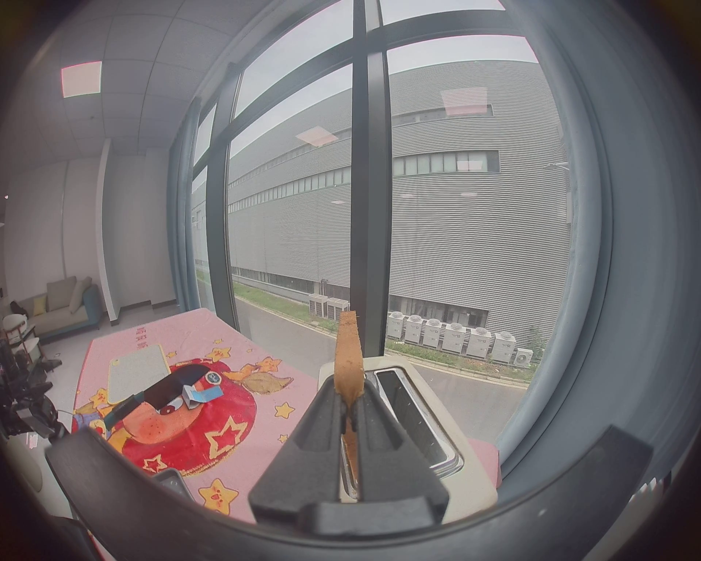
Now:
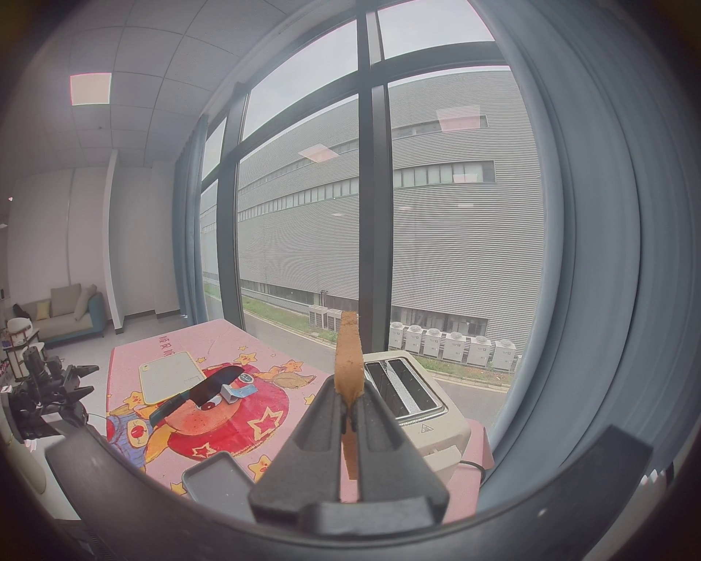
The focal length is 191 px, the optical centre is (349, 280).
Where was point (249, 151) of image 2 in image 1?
[239, 132]
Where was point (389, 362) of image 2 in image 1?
[381, 375]
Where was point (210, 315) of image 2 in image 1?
[203, 304]
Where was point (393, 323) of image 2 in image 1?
[393, 313]
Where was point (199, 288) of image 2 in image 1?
[191, 277]
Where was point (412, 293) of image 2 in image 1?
[412, 283]
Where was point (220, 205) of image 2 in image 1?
[210, 190]
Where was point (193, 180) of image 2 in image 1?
[184, 166]
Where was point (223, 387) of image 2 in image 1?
[185, 389]
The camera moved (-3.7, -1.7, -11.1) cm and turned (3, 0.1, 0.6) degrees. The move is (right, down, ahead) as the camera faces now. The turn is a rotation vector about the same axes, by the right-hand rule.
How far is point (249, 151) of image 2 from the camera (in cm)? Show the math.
Same point in image 1: (239, 132)
Lens distortion: too large to triangulate
Estimated depth ≈ 132.5 cm
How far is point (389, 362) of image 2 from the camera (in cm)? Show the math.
Same point in image 1: (381, 375)
Lens distortion: small
With the camera's turn undone = (381, 375) rotated by (-3, -0.1, -0.6) degrees = (383, 387)
Disparity in y = 387 − 362 = 25 px
Pixels from centre = 387 − 280 = 107 px
Depth = (focal length × move down − pixels from centre × move ahead) ÷ disparity = (191 × (-1.7) − 107 × (-11.1)) ÷ 25 = (-324.7 − (-1187.7)) ÷ 25 = 863 ÷ 25 = 34.5 cm
